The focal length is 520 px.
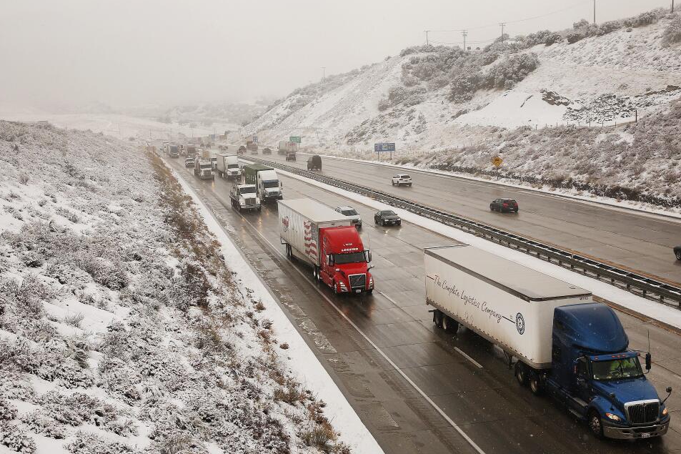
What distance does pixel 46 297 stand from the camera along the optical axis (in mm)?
15269

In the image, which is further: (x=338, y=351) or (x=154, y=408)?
(x=338, y=351)

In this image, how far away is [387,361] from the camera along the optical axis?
21.1m

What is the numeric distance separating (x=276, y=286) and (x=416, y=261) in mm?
10151

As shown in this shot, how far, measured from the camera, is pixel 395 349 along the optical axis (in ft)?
72.4

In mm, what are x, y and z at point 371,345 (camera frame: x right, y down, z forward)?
(1311, 5112, 22532)

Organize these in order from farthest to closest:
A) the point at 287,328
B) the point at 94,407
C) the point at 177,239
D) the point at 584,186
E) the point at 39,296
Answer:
the point at 584,186 > the point at 177,239 > the point at 287,328 > the point at 39,296 > the point at 94,407

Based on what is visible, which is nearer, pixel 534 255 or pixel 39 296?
pixel 39 296

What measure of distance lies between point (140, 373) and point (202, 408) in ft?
6.65

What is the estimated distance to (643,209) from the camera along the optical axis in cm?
4811

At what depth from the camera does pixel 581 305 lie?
55.2 ft

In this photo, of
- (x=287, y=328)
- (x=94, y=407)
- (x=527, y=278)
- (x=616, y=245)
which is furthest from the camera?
(x=616, y=245)

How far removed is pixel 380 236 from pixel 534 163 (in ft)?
116

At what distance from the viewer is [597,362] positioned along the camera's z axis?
1542 cm

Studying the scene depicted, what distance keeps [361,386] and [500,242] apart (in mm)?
22530

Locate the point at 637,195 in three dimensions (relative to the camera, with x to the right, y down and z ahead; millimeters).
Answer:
(28019, -2962, 50360)

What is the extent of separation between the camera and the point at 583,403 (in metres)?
15.7

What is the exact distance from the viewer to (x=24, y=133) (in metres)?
47.8

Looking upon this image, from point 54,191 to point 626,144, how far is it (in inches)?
2276

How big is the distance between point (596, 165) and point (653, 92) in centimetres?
3197

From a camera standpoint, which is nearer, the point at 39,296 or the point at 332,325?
the point at 39,296

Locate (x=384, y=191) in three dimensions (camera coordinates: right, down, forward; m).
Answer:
(5.43, -4.40, 64.57)

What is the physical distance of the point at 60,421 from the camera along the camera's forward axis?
10.2 metres
